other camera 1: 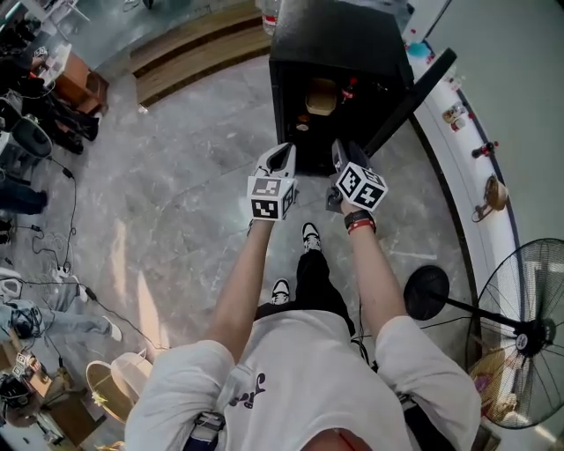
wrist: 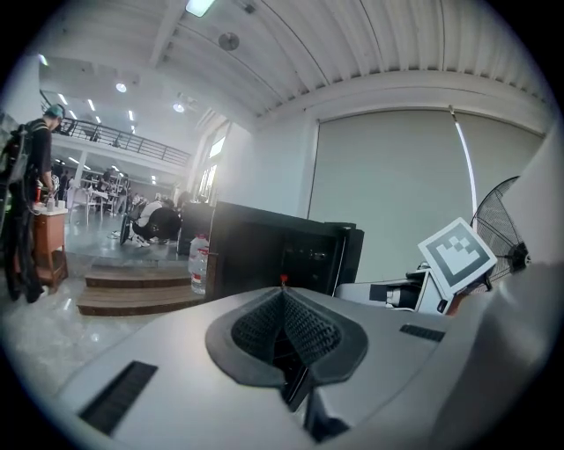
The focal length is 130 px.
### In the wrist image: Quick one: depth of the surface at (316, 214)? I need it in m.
About 1.72 meters from the camera.

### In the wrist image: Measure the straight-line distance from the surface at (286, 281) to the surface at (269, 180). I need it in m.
Approximately 1.70 meters.

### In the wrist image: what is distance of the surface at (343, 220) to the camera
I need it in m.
About 1.50 meters.

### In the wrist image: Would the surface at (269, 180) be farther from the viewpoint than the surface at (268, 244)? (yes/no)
yes

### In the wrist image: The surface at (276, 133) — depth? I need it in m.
It's 2.01 meters away.

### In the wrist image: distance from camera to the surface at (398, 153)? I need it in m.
Roughly 1.14 meters.

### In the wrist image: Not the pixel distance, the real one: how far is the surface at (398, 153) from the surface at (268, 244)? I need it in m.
Around 1.76 meters.

